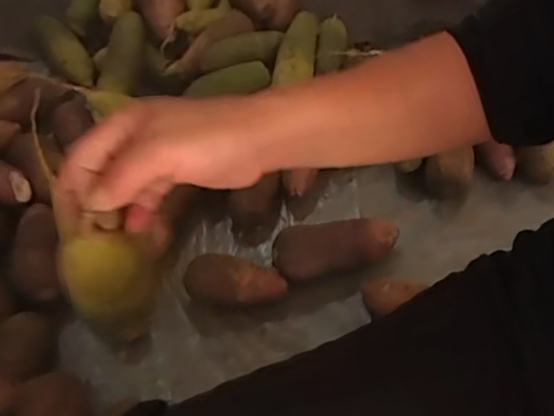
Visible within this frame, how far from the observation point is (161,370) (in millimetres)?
738

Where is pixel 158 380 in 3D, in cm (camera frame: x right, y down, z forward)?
(-14.6, 21.3, 72.7)

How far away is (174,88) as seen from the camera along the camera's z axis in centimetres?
97.7

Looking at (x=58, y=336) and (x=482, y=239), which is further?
(x=482, y=239)

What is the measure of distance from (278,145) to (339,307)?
1.551 ft

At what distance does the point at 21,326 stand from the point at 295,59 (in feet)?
1.740

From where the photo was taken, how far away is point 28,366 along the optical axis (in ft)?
2.307

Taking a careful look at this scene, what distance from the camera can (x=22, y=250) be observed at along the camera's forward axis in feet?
2.578

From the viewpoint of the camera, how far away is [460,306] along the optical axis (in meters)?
0.390

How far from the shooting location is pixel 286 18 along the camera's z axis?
110.4 cm

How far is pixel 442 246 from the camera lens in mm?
834

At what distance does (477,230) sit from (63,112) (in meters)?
0.666

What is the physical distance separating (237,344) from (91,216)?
44.9cm

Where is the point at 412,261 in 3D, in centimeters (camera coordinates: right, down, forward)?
(19.4, 7.7, 81.7)

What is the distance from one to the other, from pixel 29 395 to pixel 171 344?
0.168 metres

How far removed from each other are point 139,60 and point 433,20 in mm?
598

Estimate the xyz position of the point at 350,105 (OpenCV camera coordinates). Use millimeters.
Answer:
(46, -64, 368)

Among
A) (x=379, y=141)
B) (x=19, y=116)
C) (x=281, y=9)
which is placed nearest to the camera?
(x=379, y=141)

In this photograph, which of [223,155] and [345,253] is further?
[345,253]

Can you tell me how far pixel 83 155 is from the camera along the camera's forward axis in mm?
355

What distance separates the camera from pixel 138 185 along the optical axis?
339mm

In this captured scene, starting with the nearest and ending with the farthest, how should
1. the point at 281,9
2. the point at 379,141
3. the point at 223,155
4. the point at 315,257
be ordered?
the point at 223,155, the point at 379,141, the point at 315,257, the point at 281,9

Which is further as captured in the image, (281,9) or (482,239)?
(281,9)
